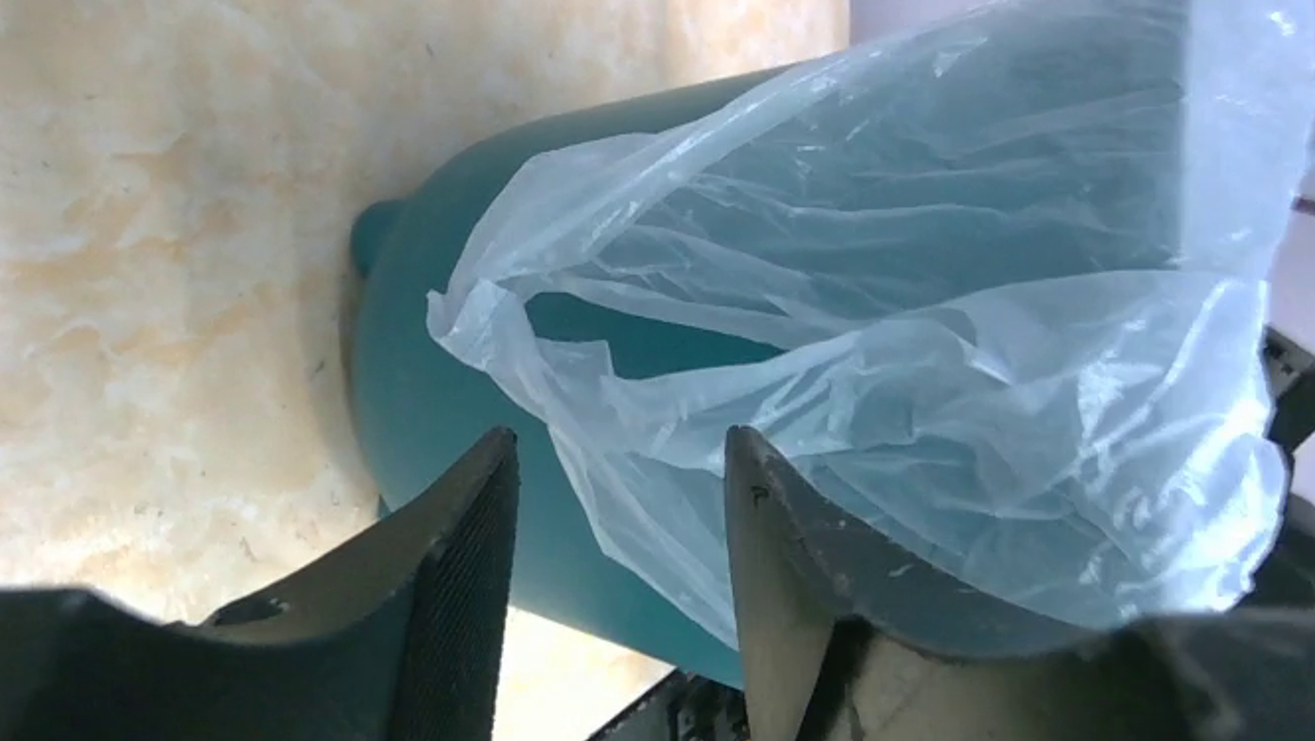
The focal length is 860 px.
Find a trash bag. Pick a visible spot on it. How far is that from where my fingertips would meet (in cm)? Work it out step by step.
Where the fingertips would meet: at (622, 447), depth ≈ 14.9 cm
Trash bag: at (972, 216), depth ≈ 18.2 cm
Ahead = object depth − fingertip depth = 18.2 − 14.9 = 3.3 cm
Right of the fingertips ≈ 7.5 cm
Down from the fingertips ≈ -4.5 cm
Total distance = √(ahead² + right² + down²) = √(3.3² + 7.5² + (-4.5)²) = 9.3 cm
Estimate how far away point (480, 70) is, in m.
0.393
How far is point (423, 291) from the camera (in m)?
0.284
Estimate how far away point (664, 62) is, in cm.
52.3
